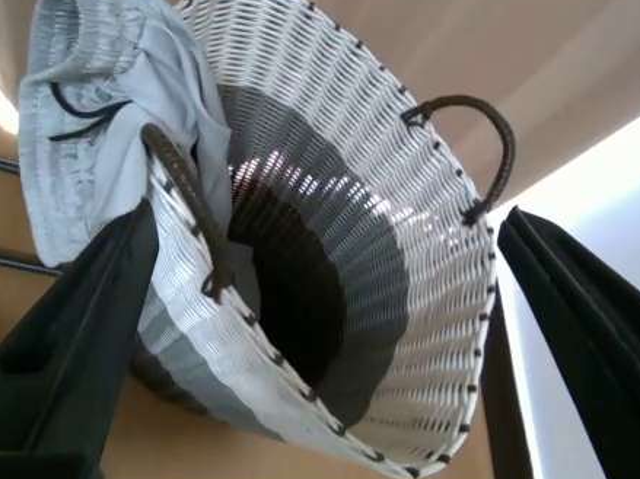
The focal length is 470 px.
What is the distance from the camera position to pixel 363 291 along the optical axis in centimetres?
70.1

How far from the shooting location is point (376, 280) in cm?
67.1

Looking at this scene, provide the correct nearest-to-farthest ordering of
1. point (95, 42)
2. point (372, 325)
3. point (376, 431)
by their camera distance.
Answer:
1. point (95, 42)
2. point (376, 431)
3. point (372, 325)

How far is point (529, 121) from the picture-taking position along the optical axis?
34.53 inches

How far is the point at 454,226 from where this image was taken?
0.531 metres

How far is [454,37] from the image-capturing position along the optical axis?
0.719 metres

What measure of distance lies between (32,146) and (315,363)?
1.712 ft

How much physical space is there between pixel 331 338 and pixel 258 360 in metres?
0.408

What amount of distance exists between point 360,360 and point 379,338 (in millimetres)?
40

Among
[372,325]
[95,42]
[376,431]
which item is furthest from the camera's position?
[372,325]

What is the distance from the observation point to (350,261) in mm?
729

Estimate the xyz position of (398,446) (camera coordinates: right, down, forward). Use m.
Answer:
(0.069, 0.183, 0.412)

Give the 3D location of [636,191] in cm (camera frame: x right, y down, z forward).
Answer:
(54.5, -8.3, 82.3)

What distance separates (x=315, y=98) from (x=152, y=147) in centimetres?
32.6

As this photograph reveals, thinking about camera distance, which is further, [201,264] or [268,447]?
[268,447]

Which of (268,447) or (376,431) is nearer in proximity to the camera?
(376,431)

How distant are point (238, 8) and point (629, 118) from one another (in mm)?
710

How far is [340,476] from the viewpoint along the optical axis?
762 mm

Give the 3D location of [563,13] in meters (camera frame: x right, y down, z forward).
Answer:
(0.348, -0.323, 0.681)

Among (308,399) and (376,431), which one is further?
(376,431)

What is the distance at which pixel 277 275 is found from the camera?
2.734 ft

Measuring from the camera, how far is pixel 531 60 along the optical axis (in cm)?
76.3

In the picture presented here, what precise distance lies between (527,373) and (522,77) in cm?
54.4
